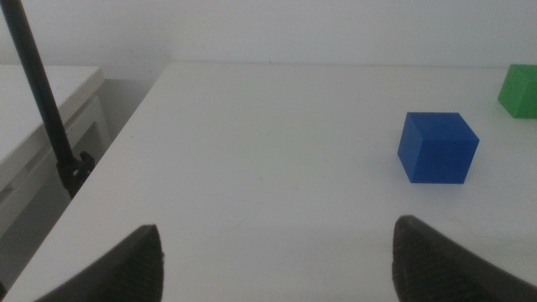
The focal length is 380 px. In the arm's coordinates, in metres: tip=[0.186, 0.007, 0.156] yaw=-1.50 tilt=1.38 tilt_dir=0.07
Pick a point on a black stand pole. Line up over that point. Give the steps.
Black stand pole: pixel (75, 169)
Spot straight below the gripper: below the picture
Offset right in the picture ≈ -0.237 m
Offset up in the picture ≈ 0.297 m
Picture right, in the arm's axes = (cos(yaw), sin(yaw)) = (cos(-1.50), sin(-1.50)) = (0.071, -0.997)
Picture up, in the arm's axes = (-sin(yaw), cos(yaw)) = (0.997, 0.071)
Move = offset right · picture right + offset up · picture up = -0.237 · (0.071, -0.997) + 0.297 · (0.997, 0.071) = (0.279, 0.257) m
Goal = tip + move = (0.186, 0.007) + (0.279, 0.257) = (0.465, 0.264) m
Length of the move = √(0.279² + 0.257²) = 0.379 m
Lined up before the move (within 0.02 m)? 0.379 ≥ 0.02, so no
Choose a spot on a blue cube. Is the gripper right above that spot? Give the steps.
Blue cube: pixel (439, 143)
Spot straight below the gripper: below the picture
Offset right in the picture ≈ 0.145 m
Offset up in the picture ≈ 0.197 m
Picture right, in the arm's axes = (cos(yaw), sin(yaw)) = (cos(-1.50), sin(-1.50)) = (0.071, -0.997)
Picture up, in the arm's axes = (-sin(yaw), cos(yaw)) = (0.997, 0.071)
Move = offset right · picture right + offset up · picture up = 0.145 · (0.071, -0.997) + 0.197 · (0.997, 0.071) = (0.207, -0.131) m
Goal = tip + move = (0.186, 0.007) + (0.207, -0.131) = (0.393, -0.124) m
Length of the move = √(0.207² + (-0.131)²) = 0.245 m
Lined up (within 0.02 m)? 0.245 ≥ 0.02, so no
